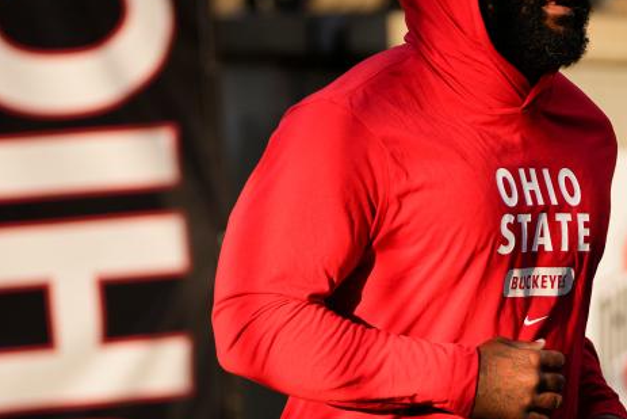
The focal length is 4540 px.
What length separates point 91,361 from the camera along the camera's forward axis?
516 inches

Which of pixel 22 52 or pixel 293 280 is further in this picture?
pixel 22 52

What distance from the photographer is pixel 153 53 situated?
43.4 feet

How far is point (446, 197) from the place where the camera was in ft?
22.3

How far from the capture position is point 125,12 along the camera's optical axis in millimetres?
13136

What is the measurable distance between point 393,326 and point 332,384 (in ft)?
1.13

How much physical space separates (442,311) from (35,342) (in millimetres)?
6172

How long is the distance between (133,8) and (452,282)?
21.0 feet

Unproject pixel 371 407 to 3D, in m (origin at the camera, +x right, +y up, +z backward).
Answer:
(0.09, -0.29, -6.66)

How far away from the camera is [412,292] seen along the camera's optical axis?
685cm

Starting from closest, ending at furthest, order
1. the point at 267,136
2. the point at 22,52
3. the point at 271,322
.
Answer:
the point at 271,322 → the point at 22,52 → the point at 267,136

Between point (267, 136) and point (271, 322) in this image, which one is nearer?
point (271, 322)

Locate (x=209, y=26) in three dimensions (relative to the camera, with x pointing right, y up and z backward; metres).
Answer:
(-0.31, 0.54, -13.48)

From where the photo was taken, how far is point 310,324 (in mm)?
6570

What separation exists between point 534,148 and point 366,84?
317mm

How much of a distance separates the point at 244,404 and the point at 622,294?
3112 millimetres

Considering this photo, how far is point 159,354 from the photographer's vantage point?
13357 mm

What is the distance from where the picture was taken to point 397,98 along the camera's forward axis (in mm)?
6970

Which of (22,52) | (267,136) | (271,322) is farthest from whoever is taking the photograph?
(267,136)

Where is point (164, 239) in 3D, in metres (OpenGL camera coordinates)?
(-0.44, -0.09, -13.27)

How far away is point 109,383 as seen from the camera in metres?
13.2

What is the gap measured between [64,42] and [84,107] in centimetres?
20

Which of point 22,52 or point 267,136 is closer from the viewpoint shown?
point 22,52
